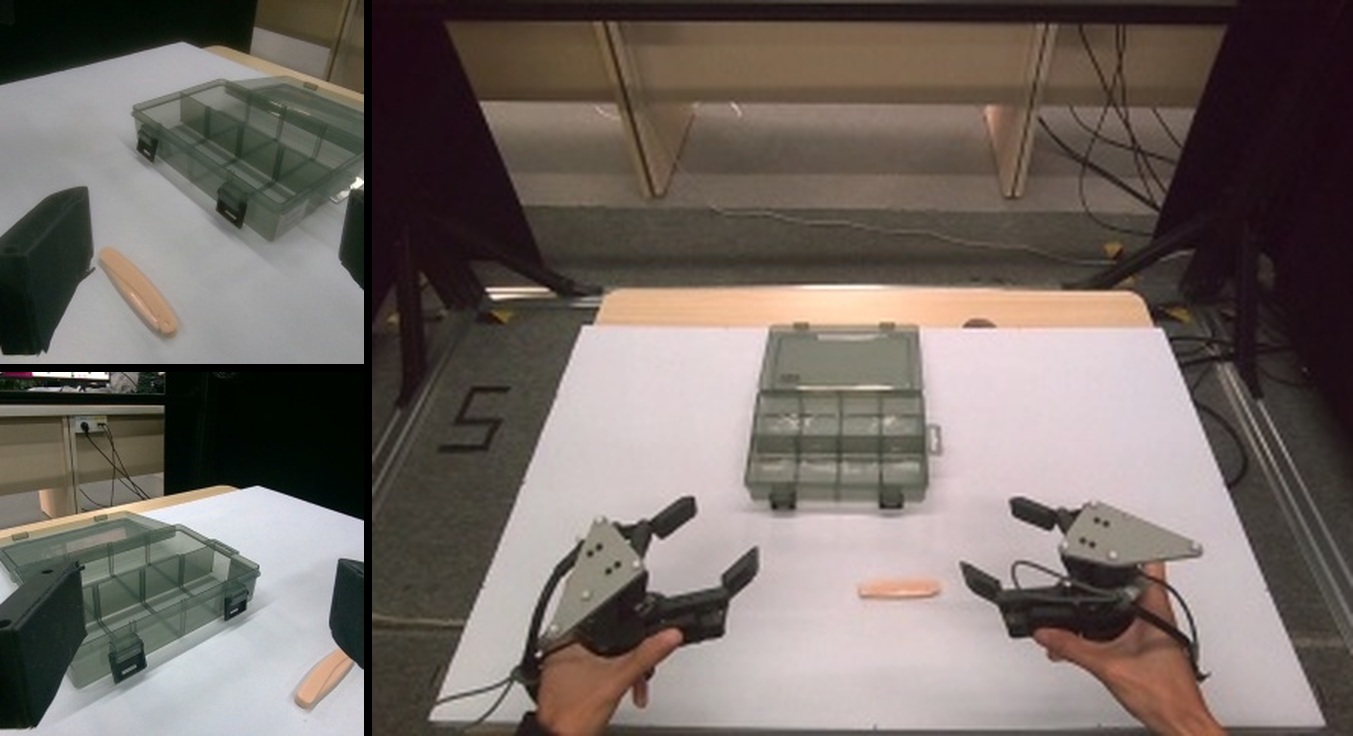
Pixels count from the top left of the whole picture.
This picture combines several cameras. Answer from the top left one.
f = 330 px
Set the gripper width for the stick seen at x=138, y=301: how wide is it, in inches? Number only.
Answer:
0.7
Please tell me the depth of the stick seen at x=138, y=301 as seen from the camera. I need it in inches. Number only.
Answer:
8.1
